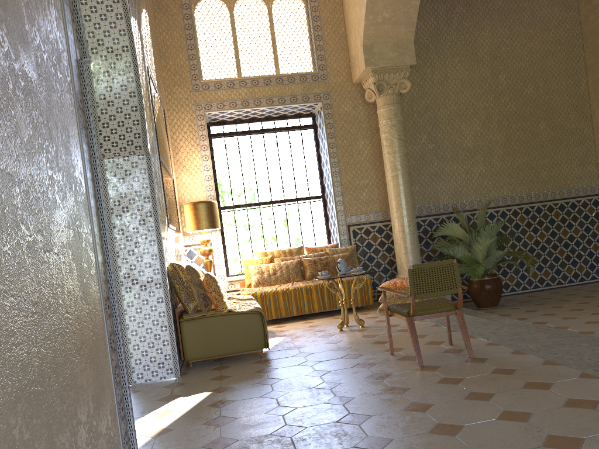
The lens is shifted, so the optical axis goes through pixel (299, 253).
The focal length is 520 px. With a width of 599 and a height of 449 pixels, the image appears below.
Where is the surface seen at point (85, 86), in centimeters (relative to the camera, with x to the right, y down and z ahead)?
(-151, -118, 367)

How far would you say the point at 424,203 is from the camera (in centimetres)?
1293

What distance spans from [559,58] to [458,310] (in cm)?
1032

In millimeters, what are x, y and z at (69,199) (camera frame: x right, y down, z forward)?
(-1319, -312, 2976)

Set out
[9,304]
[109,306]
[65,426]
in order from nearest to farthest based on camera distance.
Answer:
[9,304] < [65,426] < [109,306]

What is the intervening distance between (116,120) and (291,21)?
287 inches

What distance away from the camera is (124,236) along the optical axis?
7041 millimetres

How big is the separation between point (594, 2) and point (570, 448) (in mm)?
13407

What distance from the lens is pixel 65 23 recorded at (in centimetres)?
338

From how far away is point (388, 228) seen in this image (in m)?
12.8

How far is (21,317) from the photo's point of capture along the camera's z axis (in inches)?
81.4

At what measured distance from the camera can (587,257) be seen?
13593 millimetres

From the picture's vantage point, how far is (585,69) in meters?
13.6

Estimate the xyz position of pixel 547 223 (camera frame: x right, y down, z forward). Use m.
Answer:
(6.42, -0.77, 13.42)

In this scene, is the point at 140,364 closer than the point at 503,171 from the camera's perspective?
Yes

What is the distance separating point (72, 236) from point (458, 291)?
4640mm

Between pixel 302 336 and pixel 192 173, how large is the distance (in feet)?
16.8

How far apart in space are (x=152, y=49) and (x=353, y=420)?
27.6 feet

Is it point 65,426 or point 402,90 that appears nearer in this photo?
point 65,426

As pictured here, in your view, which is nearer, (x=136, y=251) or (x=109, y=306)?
(x=109, y=306)

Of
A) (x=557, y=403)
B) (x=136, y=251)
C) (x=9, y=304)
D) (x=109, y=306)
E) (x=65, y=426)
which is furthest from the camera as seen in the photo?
(x=136, y=251)

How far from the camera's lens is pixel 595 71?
1328cm

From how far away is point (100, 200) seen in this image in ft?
12.1
